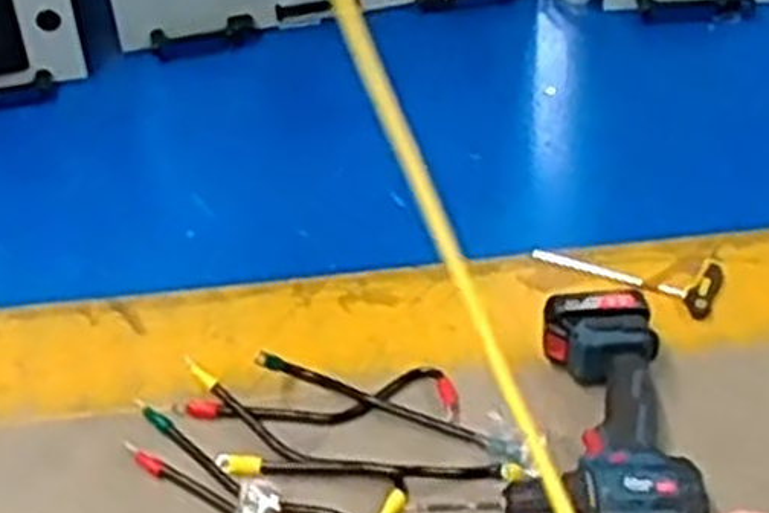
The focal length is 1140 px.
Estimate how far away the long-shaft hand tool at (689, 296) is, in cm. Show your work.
Opposite edges: (532, 258), (723, 269)
Actual size parallel to the image plane ≈ 19.0 cm
Size in the image = √((723 − 532)² + (269 − 258)²) = 191 px
Depth = focal length × actual size / size in the image = 1140 × 19.0 / 191 = 113.4 cm
